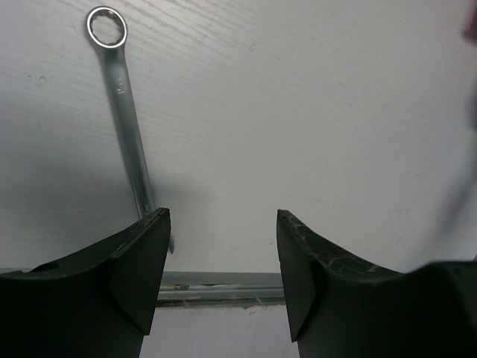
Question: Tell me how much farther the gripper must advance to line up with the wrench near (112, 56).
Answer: approx. 9.4 cm

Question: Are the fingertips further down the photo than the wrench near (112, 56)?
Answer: yes

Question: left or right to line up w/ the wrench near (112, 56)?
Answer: left

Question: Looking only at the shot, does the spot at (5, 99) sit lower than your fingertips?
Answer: no

